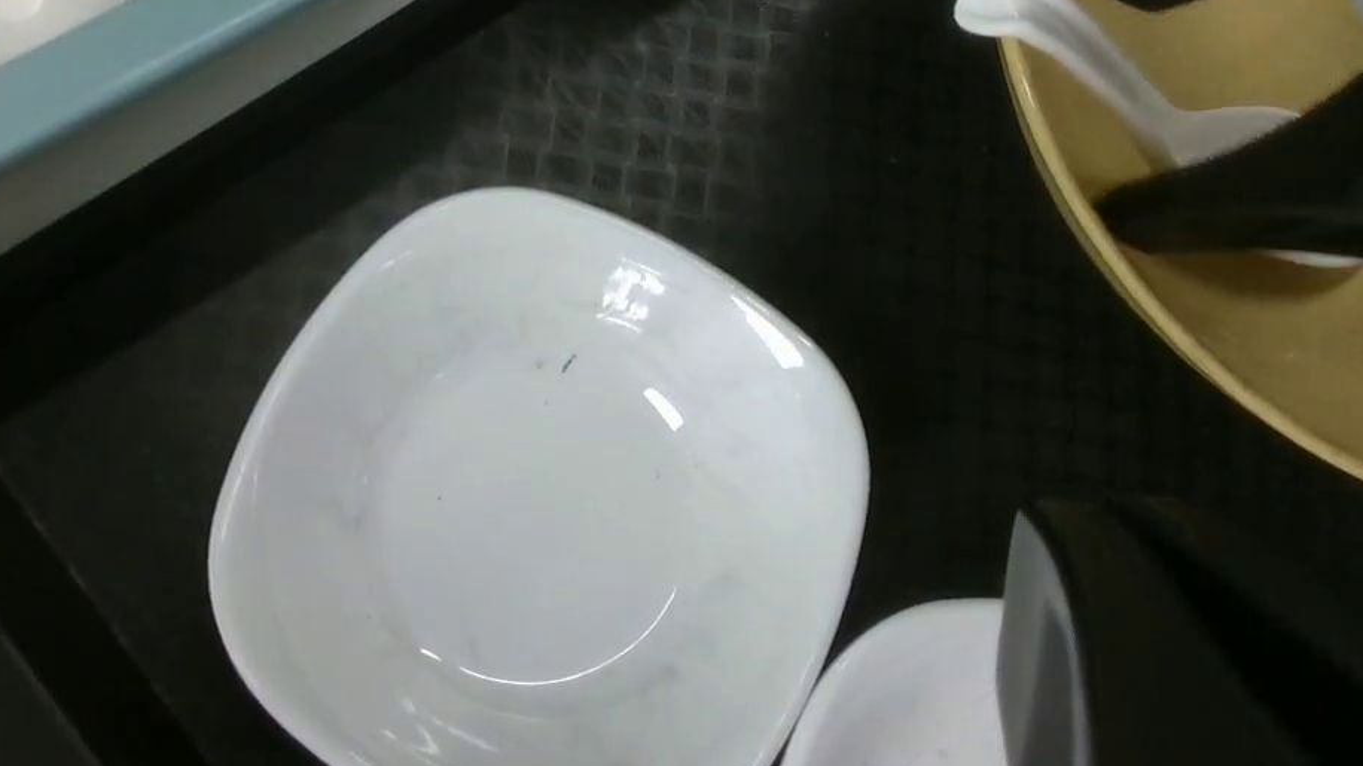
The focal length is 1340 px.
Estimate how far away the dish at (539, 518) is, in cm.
27.4
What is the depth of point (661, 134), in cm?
33.0
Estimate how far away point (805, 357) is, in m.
0.29
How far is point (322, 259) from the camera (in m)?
0.30
